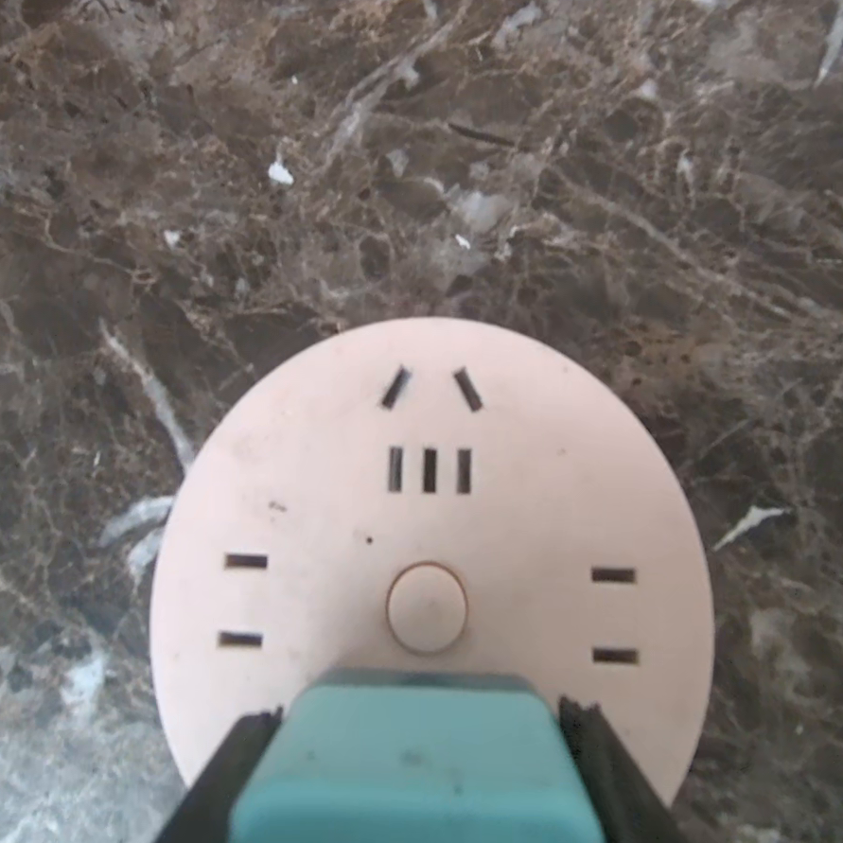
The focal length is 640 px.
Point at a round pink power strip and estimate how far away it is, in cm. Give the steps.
Location: (430, 504)
Endpoints: (161, 544), (706, 566)
Size in the image = √((706 − 161)² + (566 − 544)²) = 545 px
True size ≈ 9.8 cm
Distance = focal length × true size ÷ size in the image = 640 × 9.8 ÷ 545 = 11.5 cm
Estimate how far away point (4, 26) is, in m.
0.175
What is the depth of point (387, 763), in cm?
6.6
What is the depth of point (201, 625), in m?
0.114
